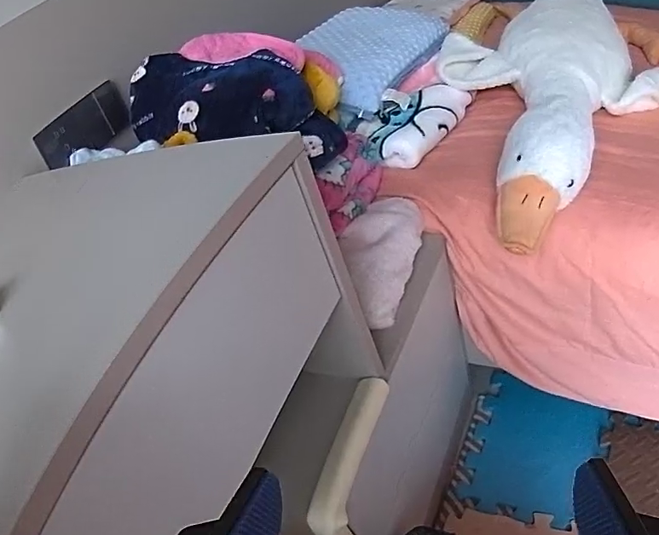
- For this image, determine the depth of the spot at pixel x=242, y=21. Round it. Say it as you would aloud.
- one hundred four centimetres
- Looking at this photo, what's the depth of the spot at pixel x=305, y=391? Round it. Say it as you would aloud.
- sixty-three centimetres
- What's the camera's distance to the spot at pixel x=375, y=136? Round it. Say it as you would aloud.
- eighty-four centimetres
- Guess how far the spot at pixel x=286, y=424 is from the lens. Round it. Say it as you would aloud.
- sixty-one centimetres
